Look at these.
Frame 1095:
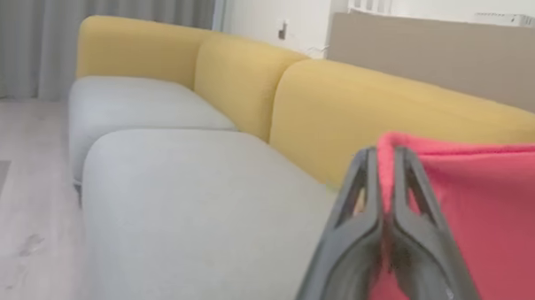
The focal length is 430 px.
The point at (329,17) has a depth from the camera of 1.97 m.
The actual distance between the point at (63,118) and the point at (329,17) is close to 1.87 m.
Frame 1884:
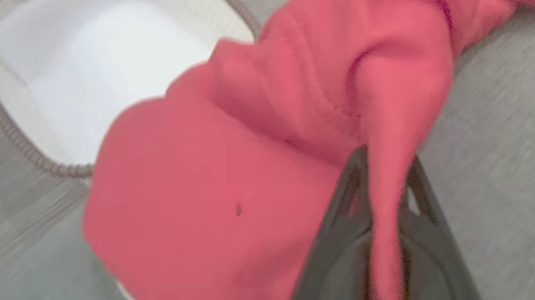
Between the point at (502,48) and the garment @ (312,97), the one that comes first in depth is the garment @ (312,97).
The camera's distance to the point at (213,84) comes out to 0.15 m.
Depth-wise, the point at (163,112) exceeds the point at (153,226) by 0.02 m.
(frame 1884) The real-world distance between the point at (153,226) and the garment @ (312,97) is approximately 0.06 m.
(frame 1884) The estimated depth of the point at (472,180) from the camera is 0.13 m.
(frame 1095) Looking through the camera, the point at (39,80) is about 3.50 m away.
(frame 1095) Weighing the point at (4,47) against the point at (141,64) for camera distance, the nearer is the point at (141,64).
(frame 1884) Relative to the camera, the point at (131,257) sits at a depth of 0.13 m.
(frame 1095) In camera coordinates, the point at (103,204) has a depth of 1.14 m.
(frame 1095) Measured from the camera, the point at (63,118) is 3.02 m away.
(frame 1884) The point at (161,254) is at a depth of 0.13 m.
